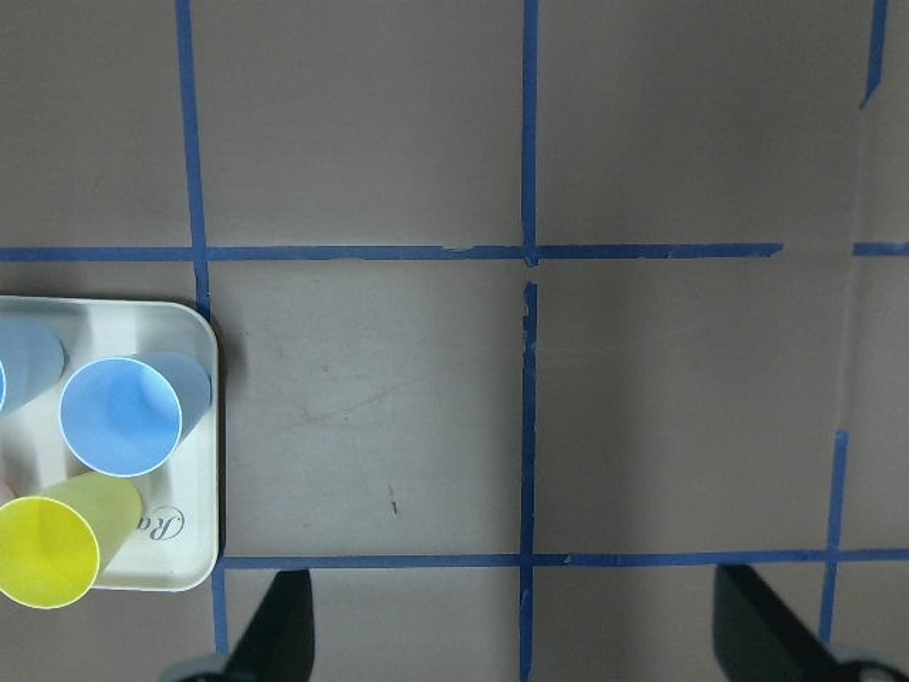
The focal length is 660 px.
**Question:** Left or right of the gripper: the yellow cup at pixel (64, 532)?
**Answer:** left

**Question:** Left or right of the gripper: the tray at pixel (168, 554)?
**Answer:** left

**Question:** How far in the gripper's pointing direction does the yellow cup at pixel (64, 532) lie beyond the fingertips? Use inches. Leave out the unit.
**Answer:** 11.7

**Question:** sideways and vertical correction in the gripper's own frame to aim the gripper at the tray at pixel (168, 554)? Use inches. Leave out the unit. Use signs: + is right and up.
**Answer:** [-9.4, -5.6]

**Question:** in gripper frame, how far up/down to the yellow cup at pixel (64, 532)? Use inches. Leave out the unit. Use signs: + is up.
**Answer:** -4.4

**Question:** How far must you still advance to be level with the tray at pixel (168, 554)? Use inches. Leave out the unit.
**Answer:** 13.0

